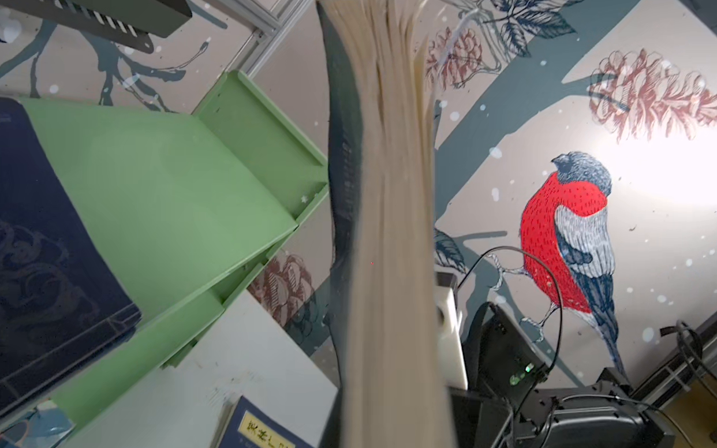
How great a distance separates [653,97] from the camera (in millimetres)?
658

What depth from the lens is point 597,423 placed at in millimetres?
459

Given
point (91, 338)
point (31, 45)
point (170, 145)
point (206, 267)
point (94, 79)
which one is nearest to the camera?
point (91, 338)

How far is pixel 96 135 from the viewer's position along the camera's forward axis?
335 millimetres

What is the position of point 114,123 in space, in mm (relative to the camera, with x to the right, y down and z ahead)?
(-228, -90, 366)

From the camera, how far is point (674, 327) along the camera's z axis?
0.646 metres

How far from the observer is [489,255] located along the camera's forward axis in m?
0.779

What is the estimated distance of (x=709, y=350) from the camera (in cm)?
72.0

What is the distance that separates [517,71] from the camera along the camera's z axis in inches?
27.49

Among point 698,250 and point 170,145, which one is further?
point 698,250

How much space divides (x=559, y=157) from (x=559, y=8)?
25.7 cm

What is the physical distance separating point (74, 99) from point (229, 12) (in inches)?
11.19

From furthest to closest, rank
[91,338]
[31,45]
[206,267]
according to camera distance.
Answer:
1. [31,45]
2. [206,267]
3. [91,338]

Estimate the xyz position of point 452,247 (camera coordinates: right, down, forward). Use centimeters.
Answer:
(19.0, 4.0, 79.2)

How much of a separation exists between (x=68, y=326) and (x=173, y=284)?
3.71 inches

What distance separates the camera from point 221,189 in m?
0.435

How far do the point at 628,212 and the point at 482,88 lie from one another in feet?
1.145

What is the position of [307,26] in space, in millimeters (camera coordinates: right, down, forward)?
(-107, -389, 782)

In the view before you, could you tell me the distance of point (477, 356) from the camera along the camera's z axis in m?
0.383

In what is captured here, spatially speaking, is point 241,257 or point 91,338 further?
point 241,257

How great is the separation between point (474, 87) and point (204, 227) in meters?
0.570

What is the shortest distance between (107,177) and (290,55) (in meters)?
0.580
